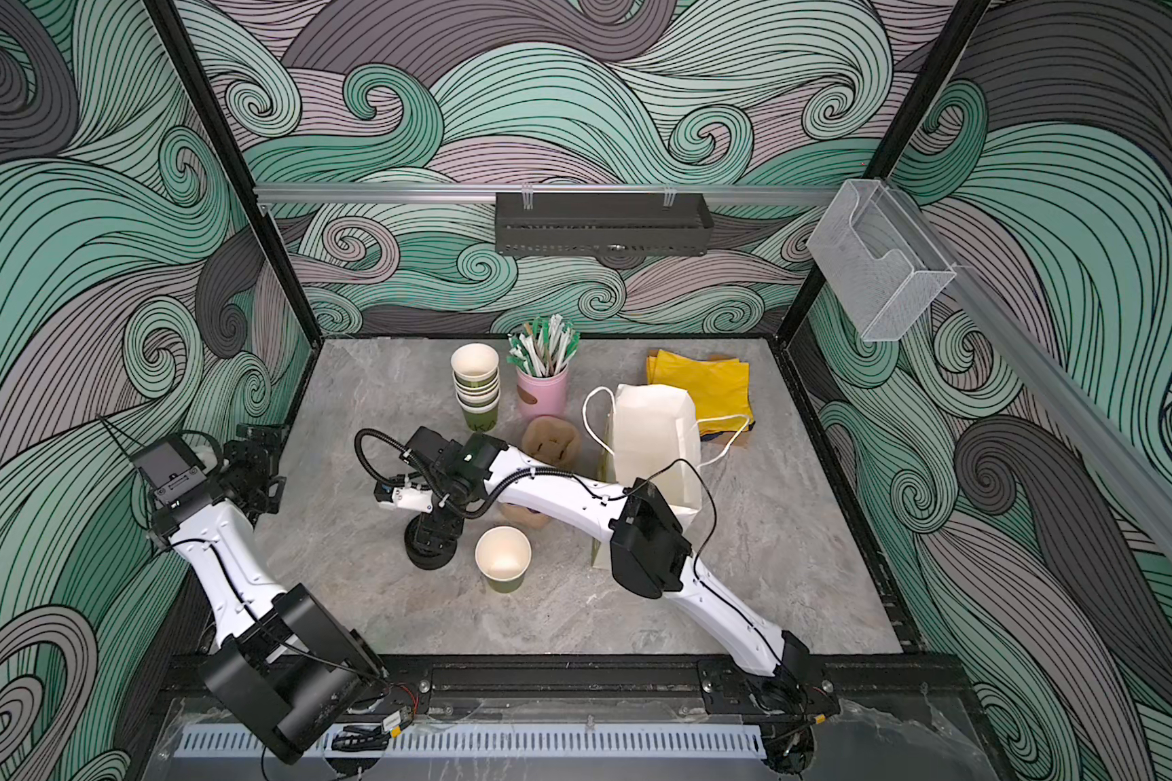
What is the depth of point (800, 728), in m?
0.70
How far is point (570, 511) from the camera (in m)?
0.59
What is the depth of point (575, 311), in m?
1.23
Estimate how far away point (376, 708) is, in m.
0.72
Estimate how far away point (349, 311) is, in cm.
122.4
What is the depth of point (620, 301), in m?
1.21
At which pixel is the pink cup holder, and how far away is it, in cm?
(537, 395), 99.4 cm
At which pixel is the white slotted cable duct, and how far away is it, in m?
(475, 741), 0.712 m
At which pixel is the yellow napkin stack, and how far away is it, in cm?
(721, 390), 107.7 cm
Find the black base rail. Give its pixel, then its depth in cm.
(673, 686), 76.0 cm
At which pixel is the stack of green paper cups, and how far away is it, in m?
(475, 368), 0.965 m
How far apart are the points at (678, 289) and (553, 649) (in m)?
0.82
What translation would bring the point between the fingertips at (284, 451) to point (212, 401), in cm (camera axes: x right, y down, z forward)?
-17.0, -7.6, 8.4
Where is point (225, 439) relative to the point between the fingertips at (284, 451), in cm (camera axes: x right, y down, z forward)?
-17.0, -0.3, 12.1
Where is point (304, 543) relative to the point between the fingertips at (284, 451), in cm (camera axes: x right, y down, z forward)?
-1.4, 18.4, 10.3
